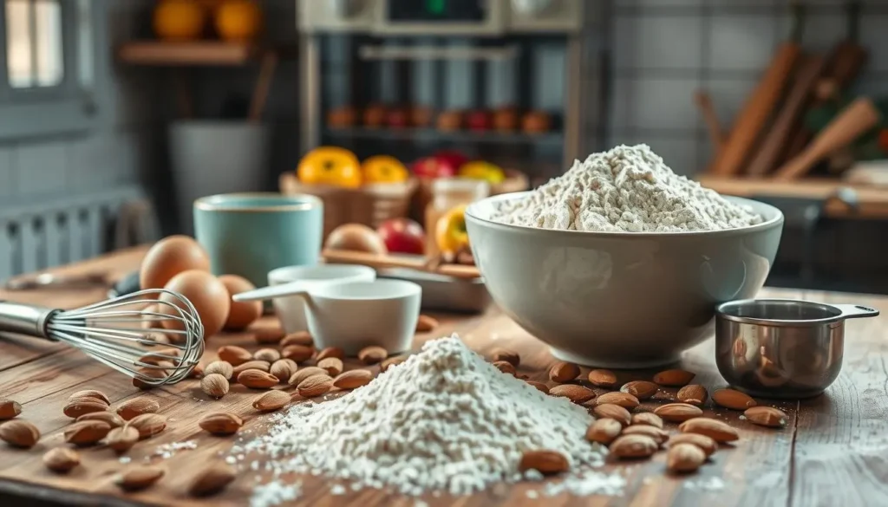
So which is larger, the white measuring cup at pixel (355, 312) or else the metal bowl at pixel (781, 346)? white measuring cup
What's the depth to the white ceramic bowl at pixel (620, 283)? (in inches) 43.5
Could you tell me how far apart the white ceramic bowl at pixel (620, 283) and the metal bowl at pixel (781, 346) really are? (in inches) 4.6
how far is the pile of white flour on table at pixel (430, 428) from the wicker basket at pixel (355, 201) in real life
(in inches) 36.4
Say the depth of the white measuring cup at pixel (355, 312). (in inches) 46.8
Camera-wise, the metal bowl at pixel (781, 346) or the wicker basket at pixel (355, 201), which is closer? metal bowl
